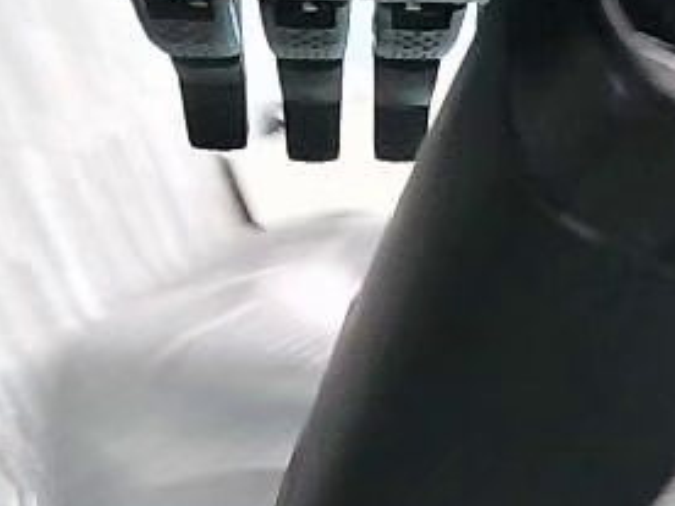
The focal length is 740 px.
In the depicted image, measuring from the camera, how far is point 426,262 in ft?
0.24

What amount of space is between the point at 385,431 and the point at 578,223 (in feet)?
0.11

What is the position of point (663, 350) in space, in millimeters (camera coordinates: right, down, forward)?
(32, 10, 71)

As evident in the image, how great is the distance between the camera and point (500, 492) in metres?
0.09

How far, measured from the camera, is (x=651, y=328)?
6.9 centimetres

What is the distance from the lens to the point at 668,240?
0.06m

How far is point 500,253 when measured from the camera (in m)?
0.07

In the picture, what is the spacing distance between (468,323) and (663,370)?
0.066ft

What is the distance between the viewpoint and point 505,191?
0.215 feet

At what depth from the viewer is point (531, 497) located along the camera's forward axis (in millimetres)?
85

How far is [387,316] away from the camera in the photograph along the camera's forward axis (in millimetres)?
79

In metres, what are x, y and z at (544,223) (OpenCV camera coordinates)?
(0.019, -0.003, 0.065)

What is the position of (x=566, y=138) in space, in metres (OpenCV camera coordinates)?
(0.019, -0.010, 0.061)

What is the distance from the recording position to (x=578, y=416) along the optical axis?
0.08 meters
